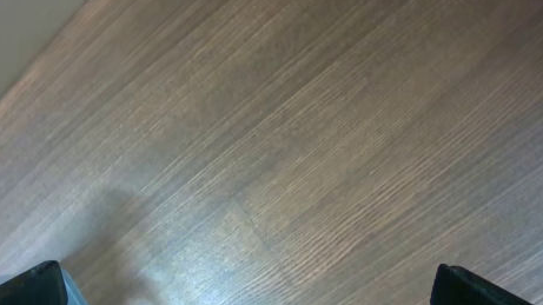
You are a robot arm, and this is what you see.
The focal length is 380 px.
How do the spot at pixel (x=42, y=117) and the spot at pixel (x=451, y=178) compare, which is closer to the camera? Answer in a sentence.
Weighing the spot at pixel (x=42, y=117) against the spot at pixel (x=451, y=178) for camera distance, the nearer is the spot at pixel (x=451, y=178).

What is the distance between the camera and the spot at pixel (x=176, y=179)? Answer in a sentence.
The camera depth at the spot at pixel (x=176, y=179) is 384 mm.

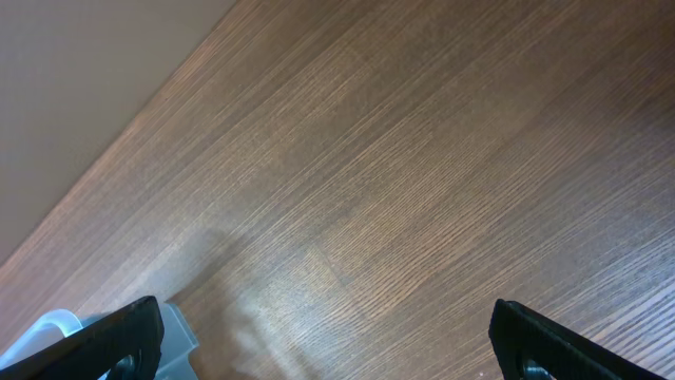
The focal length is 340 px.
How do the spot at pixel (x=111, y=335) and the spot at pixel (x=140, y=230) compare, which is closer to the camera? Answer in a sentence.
Weighing the spot at pixel (x=111, y=335) against the spot at pixel (x=140, y=230) for camera distance, the nearer is the spot at pixel (x=111, y=335).

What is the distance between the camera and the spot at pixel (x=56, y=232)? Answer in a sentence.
The camera depth at the spot at pixel (x=56, y=232) is 469 mm.

